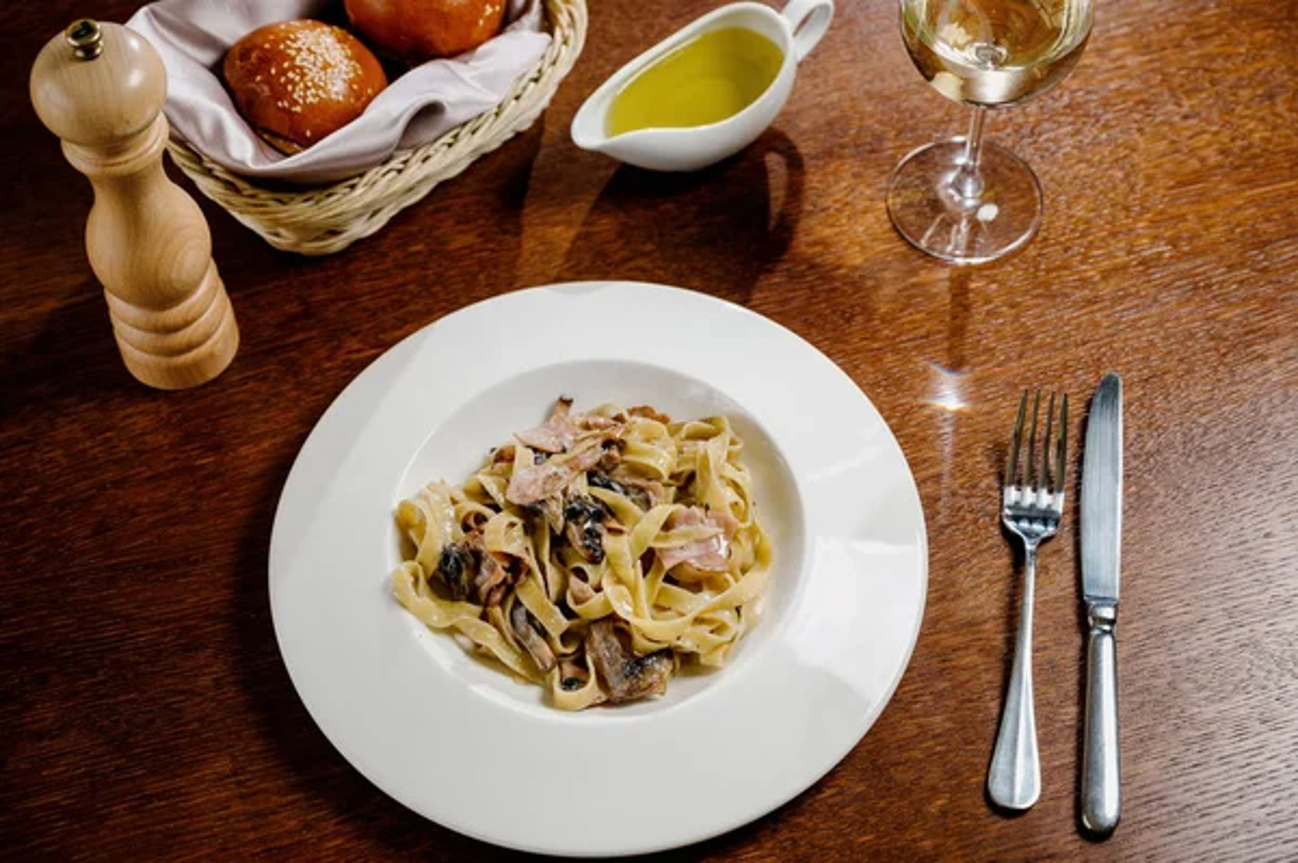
### Report the depth value at the sliced mushroom @ (626,665).
about 0.879 m

### What's the distance from my viewpoint to the bread roll @ (301,81)?
about 1.006 m

### Camera-to-silver fork @ (1030,528) range?
about 0.925 m

### Find the distance between the wooden pepper grinder @ (135,206) and the camera.
about 0.923 m

### In this picture, how far from the camera is the tagliatelle pasta @ (591,554)?
about 0.906 m

### If you stretched a string from the silver fork @ (1030,528) straight to the bread roll @ (301,81), how long would it be?
about 0.417 m

### Using depth, how far is the tagliatelle pasta @ (591,554) from the sliced mushroom @ (626,665)?
about 0.056 m

